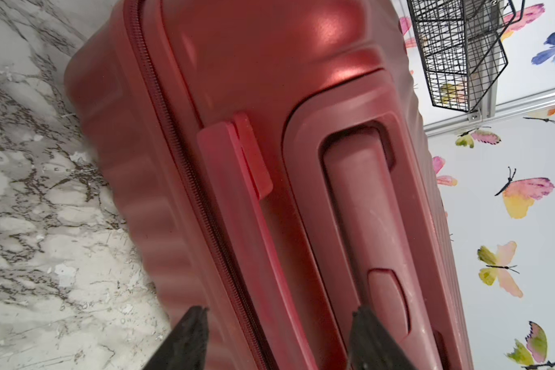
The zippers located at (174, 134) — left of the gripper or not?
yes
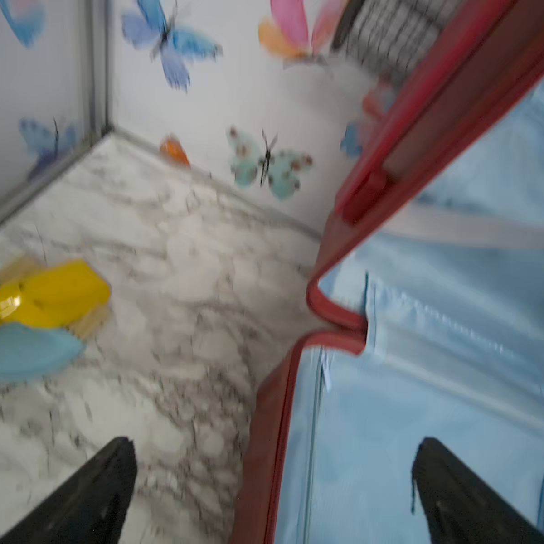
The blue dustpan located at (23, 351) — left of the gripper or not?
yes
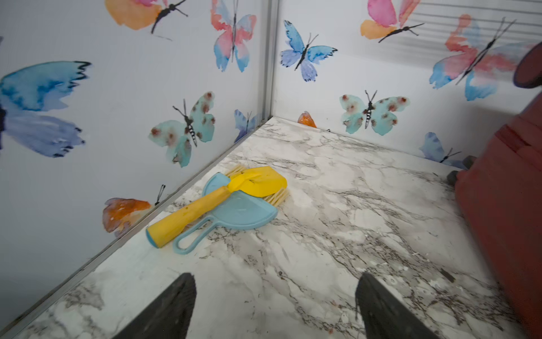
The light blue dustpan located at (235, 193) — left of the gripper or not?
yes
